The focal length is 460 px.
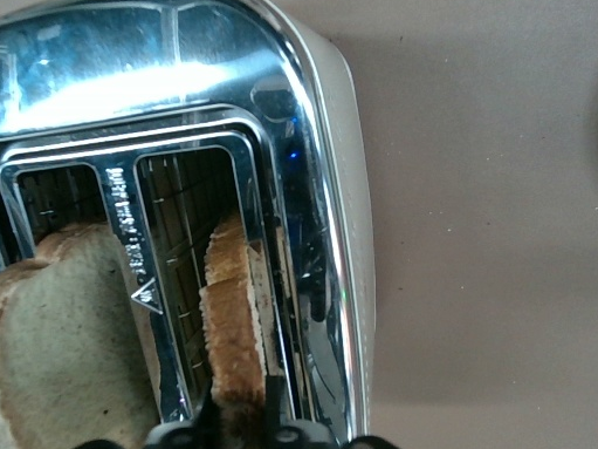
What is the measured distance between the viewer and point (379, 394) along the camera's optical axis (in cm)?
37.6

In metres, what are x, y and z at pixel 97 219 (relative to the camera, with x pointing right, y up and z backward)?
(-0.085, 0.002, -0.186)

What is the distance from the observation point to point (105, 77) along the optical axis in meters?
0.145

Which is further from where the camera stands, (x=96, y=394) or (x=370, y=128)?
(x=370, y=128)

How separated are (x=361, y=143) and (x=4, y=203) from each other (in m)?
0.201

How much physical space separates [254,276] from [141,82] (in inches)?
2.93

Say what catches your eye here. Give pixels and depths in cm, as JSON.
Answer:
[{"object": "bread slice", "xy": [234, 320], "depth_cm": 13.7}]

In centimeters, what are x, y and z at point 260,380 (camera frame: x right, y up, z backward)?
(-1.2, -4.8, -13.7)

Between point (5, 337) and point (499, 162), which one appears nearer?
point (5, 337)

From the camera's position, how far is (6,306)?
0.143 m

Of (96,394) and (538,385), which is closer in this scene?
(96,394)

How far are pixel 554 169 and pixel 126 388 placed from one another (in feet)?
0.940

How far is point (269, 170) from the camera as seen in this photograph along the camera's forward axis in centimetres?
14.7

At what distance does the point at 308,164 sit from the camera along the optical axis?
0.479ft

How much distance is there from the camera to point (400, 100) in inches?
12.07

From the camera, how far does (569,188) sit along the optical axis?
1.003 feet

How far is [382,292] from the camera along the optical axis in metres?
0.349

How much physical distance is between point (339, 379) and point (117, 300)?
9.7 centimetres
